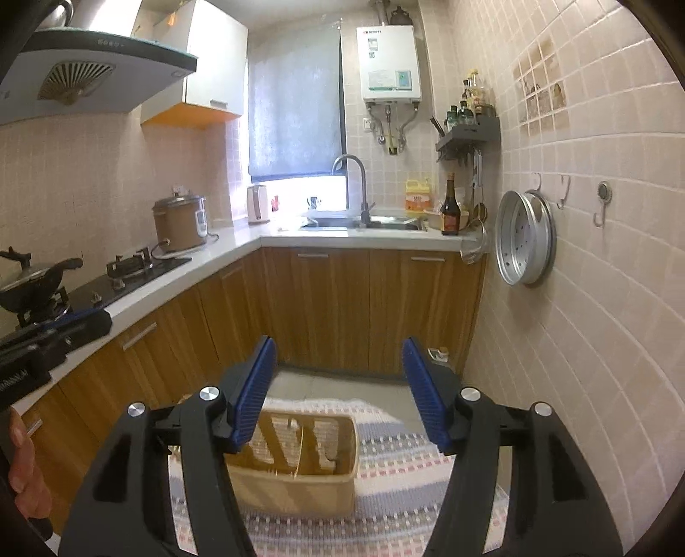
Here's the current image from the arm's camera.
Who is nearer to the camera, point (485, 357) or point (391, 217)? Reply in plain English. It looks like point (485, 357) is nearer.
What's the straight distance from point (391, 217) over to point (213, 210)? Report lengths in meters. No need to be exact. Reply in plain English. Close to 1.14 meters.
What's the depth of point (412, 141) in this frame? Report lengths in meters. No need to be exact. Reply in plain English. Its depth is about 1.39 meters.
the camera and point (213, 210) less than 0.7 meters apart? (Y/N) N
